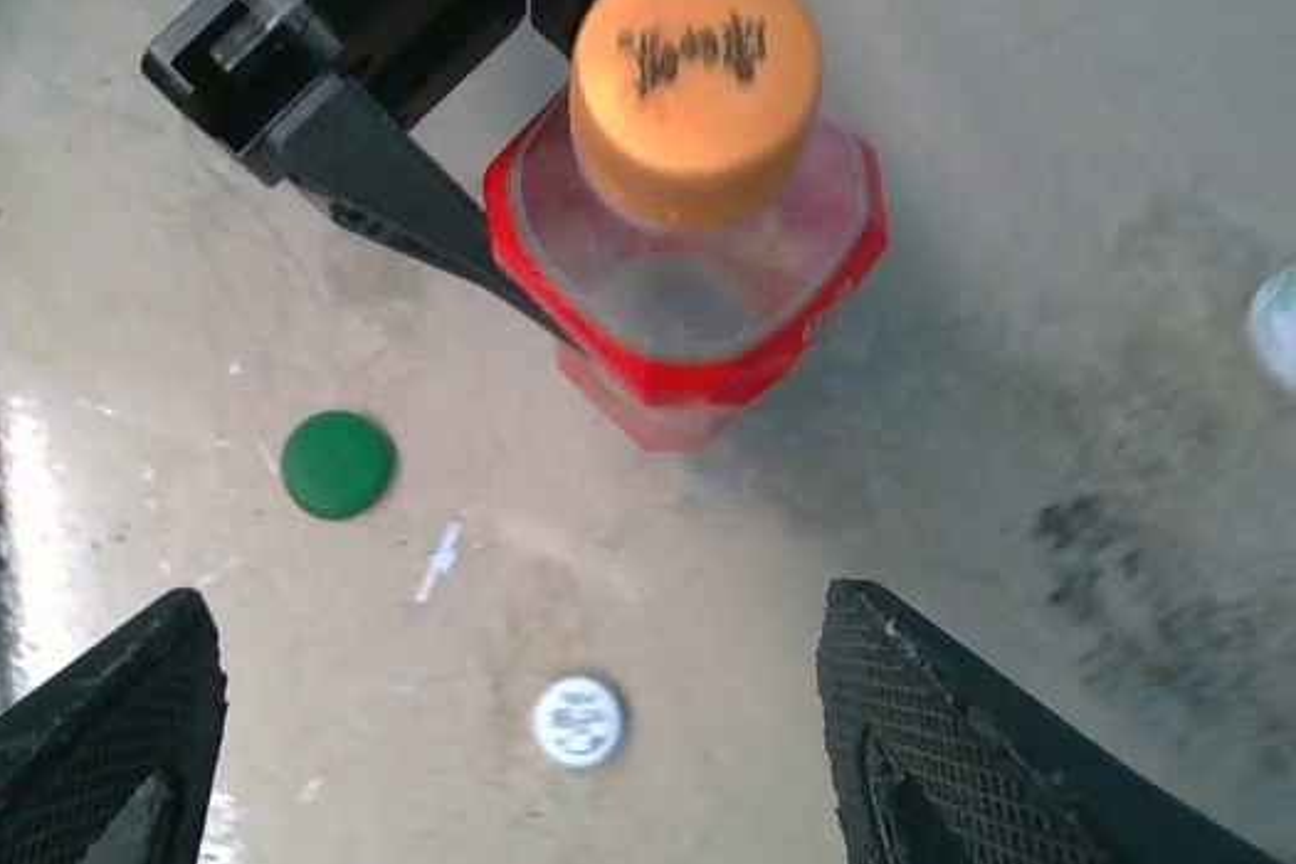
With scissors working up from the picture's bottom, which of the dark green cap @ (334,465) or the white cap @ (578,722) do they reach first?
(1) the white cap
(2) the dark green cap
(1) the white cap
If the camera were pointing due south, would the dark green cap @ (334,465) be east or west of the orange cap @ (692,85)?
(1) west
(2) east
(2) east
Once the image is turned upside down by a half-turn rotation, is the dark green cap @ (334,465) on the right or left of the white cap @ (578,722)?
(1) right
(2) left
(1) right
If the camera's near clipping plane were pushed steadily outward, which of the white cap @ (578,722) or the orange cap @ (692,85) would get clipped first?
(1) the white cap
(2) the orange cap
(2) the orange cap
